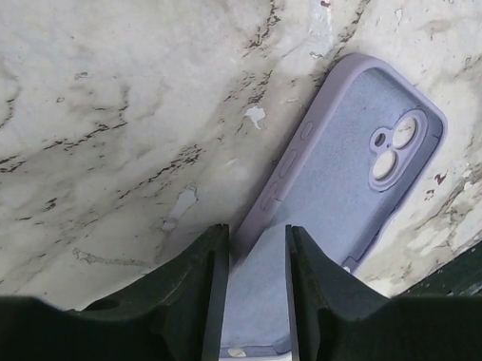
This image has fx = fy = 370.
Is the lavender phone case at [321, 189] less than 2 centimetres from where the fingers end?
No.
